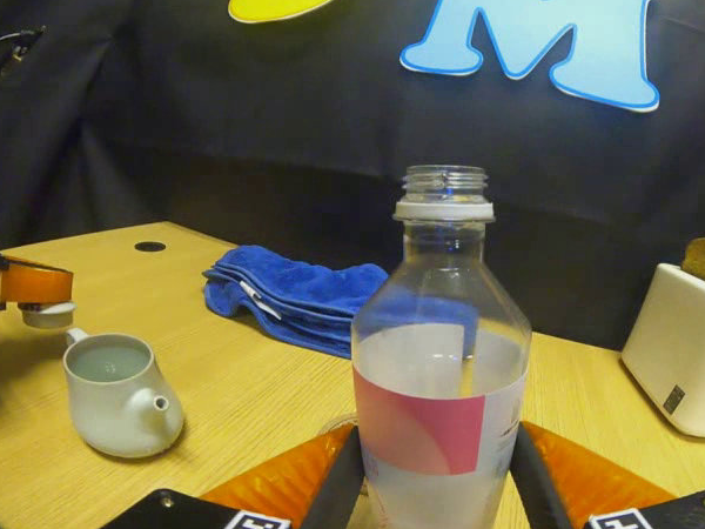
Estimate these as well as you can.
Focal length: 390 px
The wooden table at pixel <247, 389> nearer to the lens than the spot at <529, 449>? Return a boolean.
False
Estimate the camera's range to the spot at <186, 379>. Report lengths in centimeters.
The depth is 28.6 cm.
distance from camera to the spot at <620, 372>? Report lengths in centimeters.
About 36.7 cm.
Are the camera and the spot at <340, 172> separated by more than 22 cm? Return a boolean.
True
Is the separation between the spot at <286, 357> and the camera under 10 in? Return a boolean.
False
